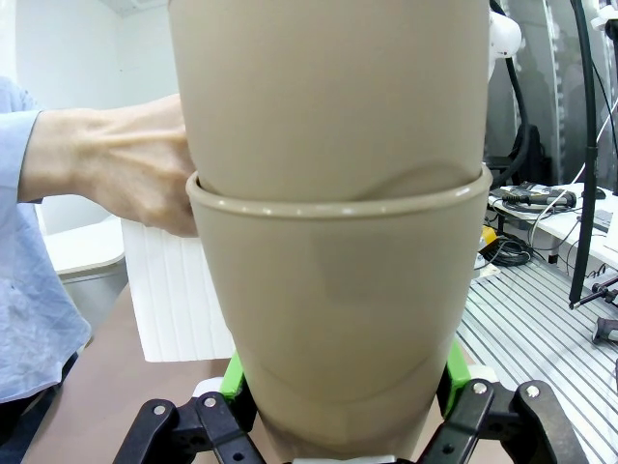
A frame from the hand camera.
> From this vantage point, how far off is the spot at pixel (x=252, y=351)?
approx. 3.3 inches
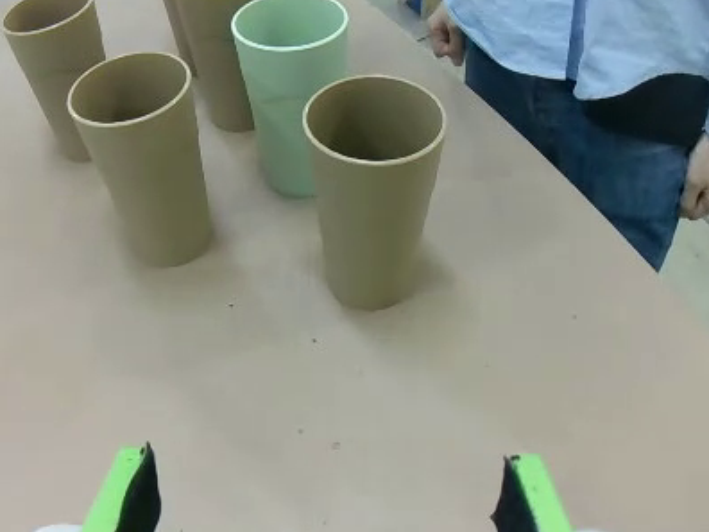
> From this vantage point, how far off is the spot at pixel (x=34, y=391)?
approx. 17.3 inches
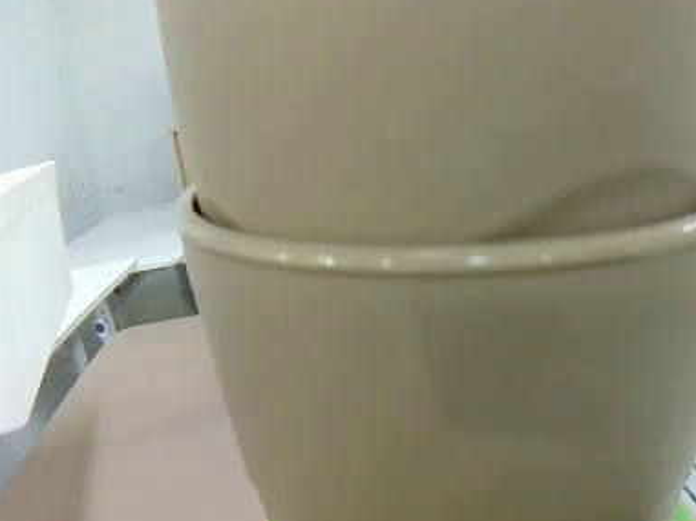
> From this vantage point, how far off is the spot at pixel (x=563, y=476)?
approx. 2.7 inches
